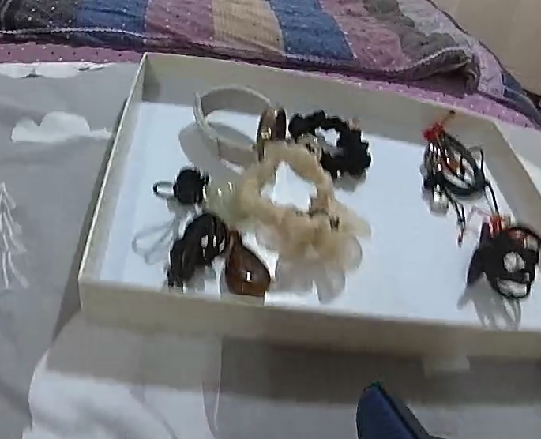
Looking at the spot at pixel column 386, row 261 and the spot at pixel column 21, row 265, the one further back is the spot at pixel column 386, row 261.
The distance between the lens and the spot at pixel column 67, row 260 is 248 mm.
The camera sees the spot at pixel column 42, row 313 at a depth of 220 mm.
